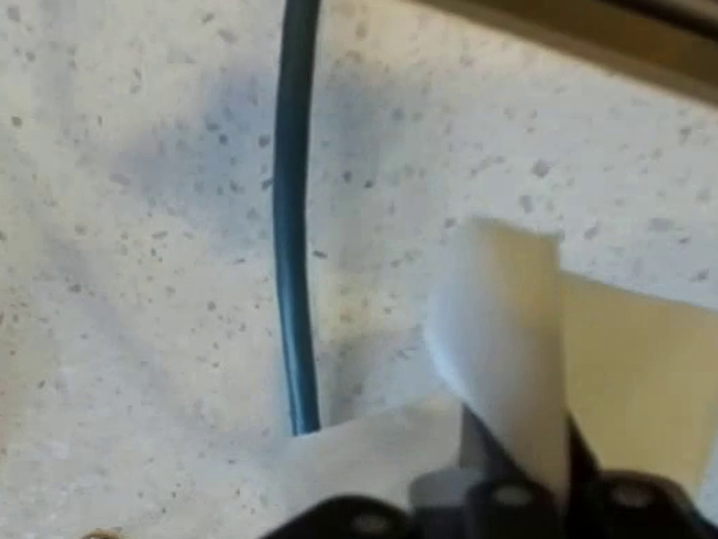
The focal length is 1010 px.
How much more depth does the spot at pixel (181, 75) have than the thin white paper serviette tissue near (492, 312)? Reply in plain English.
By about 0.108 m.

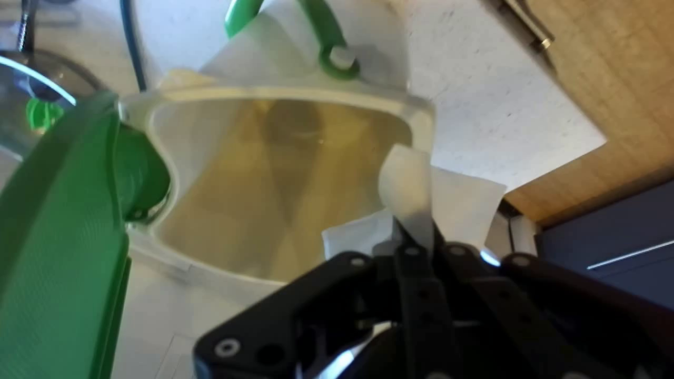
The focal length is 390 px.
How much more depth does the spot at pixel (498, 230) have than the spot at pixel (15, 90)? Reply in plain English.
By about 1.309 m.

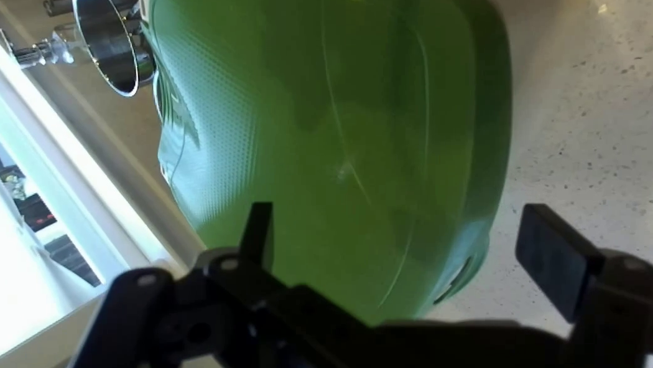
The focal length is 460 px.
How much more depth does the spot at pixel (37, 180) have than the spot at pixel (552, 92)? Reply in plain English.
By about 0.482 m.

